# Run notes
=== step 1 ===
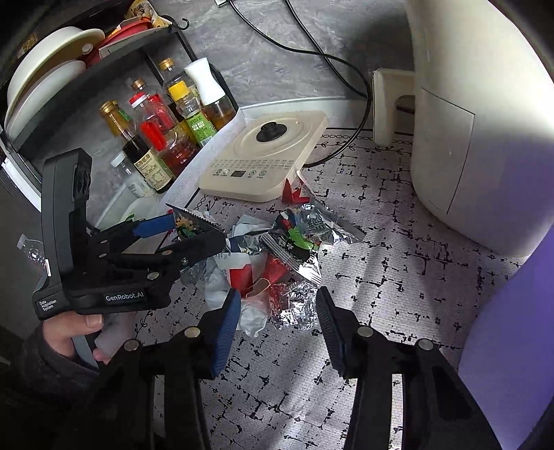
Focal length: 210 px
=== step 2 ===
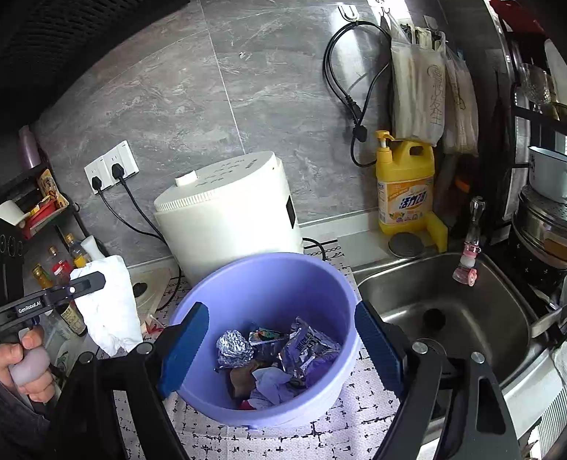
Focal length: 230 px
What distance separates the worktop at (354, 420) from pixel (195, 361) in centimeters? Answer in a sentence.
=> Measured point to point, the worktop at (354, 420) and pixel (195, 361) are 21.1 centimetres apart.
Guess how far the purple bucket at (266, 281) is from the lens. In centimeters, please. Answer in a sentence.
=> The estimated depth of the purple bucket at (266, 281) from the camera is 28.1 centimetres.
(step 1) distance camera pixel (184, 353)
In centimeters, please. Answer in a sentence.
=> The camera is separated from pixel (184, 353) by 6.3 centimetres.
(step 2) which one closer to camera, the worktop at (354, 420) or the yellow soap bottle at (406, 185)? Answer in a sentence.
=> The nearer to the camera, of the worktop at (354, 420) and the yellow soap bottle at (406, 185), is the worktop.
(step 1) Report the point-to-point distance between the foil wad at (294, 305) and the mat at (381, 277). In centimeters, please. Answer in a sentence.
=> From the foil wad at (294, 305) to the mat at (381, 277) it is 8.8 centimetres.
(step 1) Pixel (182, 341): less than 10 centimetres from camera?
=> Yes
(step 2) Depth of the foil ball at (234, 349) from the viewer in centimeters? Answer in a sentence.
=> From the lens, the foil ball at (234, 349) is about 25.1 centimetres away.
